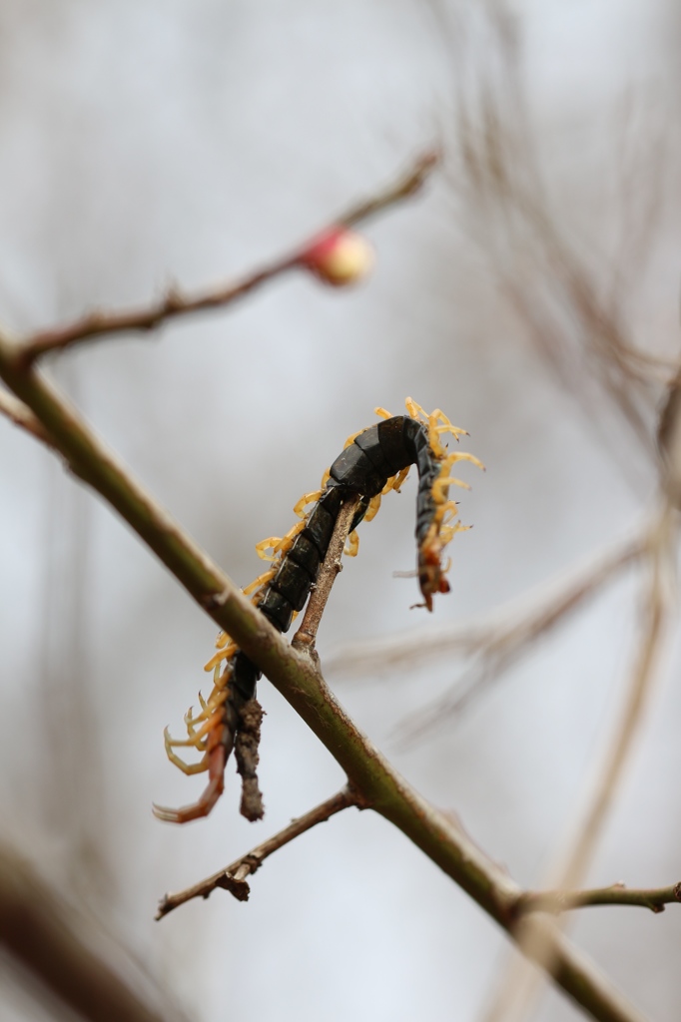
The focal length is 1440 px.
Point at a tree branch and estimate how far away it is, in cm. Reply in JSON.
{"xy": [223, 289], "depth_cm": 21.1}
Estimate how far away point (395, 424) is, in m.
0.312
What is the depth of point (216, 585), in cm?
24.5
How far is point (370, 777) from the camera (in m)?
0.288
